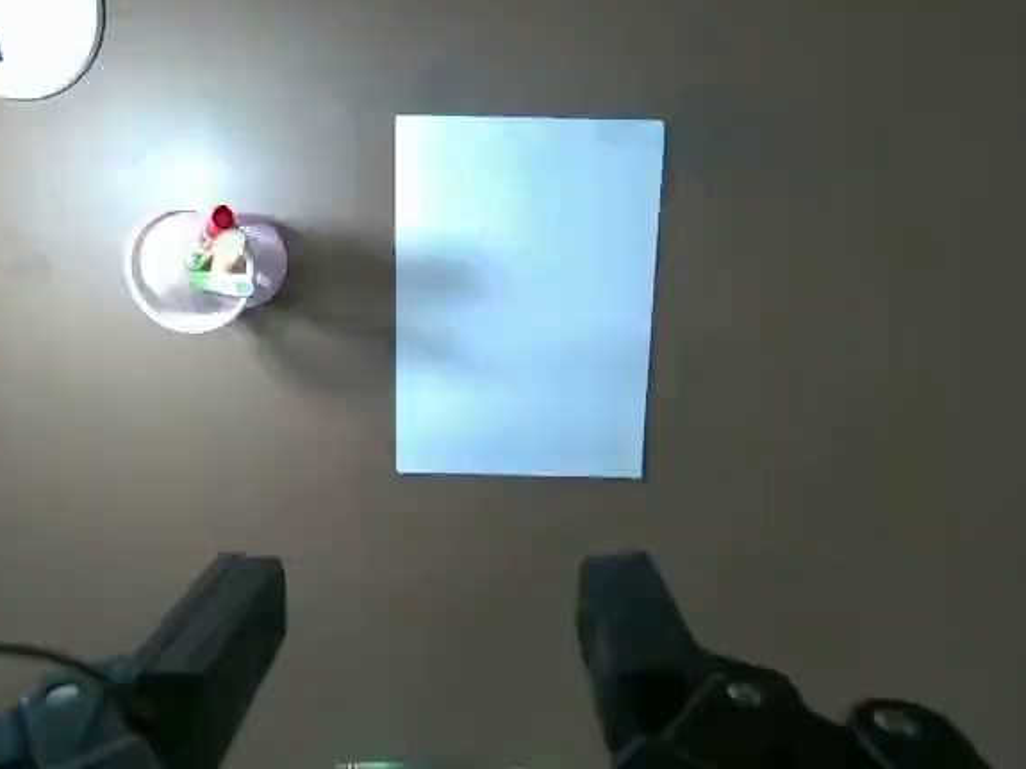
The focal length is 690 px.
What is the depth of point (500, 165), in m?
0.550
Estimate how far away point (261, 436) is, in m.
0.597
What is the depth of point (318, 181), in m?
0.553
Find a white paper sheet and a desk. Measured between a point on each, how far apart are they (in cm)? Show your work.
White paper sheet: pixel (529, 298), depth ≈ 57.2 cm
Desk: pixel (830, 359), depth ≈ 58.1 cm
Gap in the image plane ≈ 26.1 cm
Depth gap = 58.1 − 57.2 = 0.9 cm
Straight-line distance = √(gap in the image plane² + depth gap²) = √(26.1² + 0.9²) = 26.1 cm
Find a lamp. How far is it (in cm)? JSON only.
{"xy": [4, 13], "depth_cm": 50.8}
